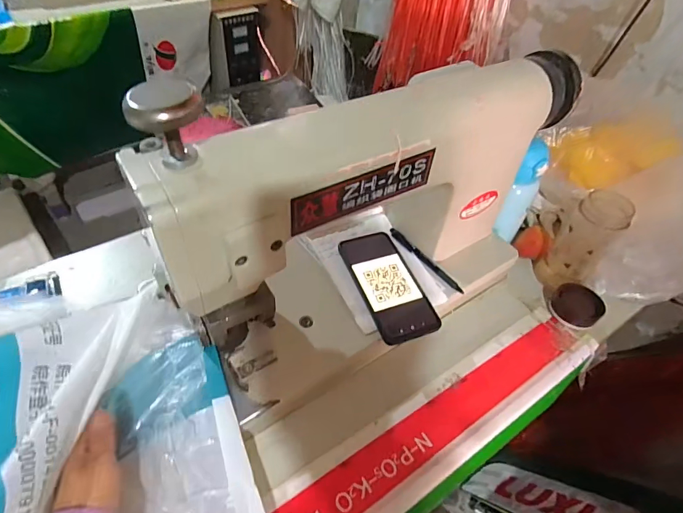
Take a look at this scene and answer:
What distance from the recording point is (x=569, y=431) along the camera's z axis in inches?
40.55

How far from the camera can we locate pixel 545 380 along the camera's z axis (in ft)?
1.740

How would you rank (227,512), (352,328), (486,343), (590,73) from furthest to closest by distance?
(590,73)
(486,343)
(352,328)
(227,512)

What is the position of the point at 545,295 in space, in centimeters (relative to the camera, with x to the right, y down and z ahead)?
(30.6, 5.9, 62.4)

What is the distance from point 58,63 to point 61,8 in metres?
0.151

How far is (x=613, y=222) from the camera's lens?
552 millimetres

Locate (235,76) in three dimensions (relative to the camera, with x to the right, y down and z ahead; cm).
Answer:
(-41.3, -70.1, 157.0)

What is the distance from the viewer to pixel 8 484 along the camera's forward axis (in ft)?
0.933

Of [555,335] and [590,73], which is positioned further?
[590,73]

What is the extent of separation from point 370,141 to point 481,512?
103.2 cm

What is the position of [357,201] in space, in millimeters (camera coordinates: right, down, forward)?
(15, -53, 395)

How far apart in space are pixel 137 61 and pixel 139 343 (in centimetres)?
125.6

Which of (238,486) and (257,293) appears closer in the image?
(238,486)

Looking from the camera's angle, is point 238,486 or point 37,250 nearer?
point 238,486

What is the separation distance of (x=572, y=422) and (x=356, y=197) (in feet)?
3.177

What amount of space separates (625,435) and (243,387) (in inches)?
34.51

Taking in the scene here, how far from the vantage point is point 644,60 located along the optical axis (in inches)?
30.97

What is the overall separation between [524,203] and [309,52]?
47.17 inches

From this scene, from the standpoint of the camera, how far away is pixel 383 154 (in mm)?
373

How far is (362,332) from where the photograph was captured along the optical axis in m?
0.502

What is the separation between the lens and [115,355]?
42.7 cm

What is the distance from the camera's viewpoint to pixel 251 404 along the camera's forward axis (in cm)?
43.7

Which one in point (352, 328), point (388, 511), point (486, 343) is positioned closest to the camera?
point (388, 511)
